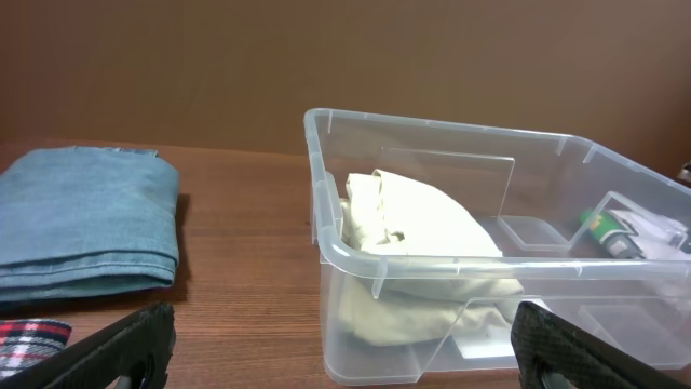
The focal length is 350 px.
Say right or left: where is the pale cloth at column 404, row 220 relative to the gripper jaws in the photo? right
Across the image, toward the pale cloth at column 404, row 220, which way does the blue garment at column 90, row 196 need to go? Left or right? right
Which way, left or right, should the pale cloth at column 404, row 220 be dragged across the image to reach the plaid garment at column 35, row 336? left
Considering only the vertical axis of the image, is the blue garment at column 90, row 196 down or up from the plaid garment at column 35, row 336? up
